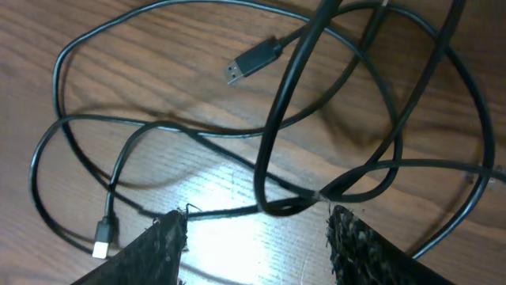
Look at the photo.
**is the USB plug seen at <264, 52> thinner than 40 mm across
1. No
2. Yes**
2

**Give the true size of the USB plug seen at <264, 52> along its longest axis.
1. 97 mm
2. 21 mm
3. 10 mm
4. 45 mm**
4

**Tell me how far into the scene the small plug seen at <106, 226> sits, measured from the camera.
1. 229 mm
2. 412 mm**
1

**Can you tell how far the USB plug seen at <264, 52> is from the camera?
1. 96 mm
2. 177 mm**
2

